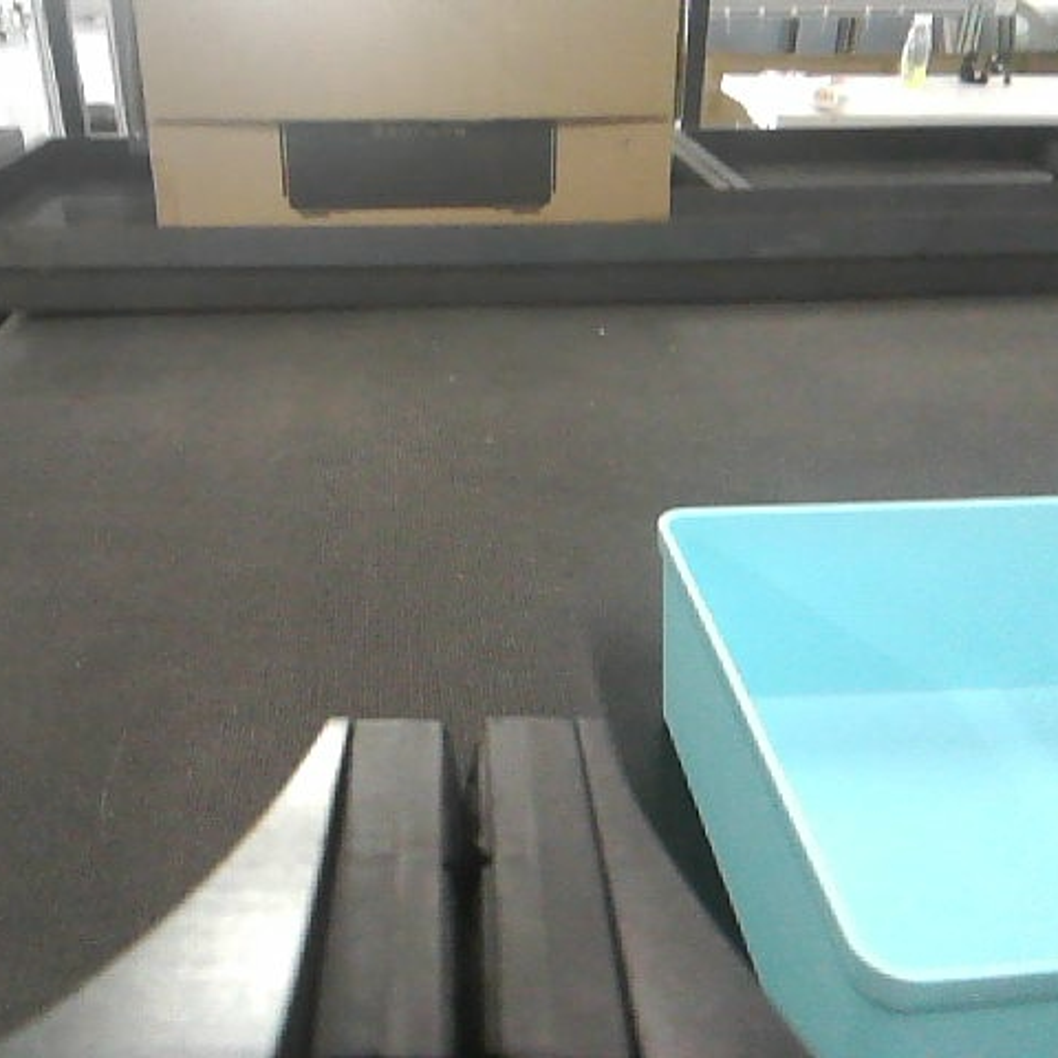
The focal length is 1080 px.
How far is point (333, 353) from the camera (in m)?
0.898
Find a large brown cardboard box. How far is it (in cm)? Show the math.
Location: (239, 71)
Edge pixels: (146, 112), (671, 112)
Span in pixels = 671 − 146 = 525 px
True span ≈ 45.3 cm
Distance = focal length × true span / span in pixels = 1080 × 45.3 / 525 = 93.2 cm
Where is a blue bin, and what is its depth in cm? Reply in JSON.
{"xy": [920, 693], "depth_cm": 51.8}
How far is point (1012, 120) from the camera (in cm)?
211.4
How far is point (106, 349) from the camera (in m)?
0.906
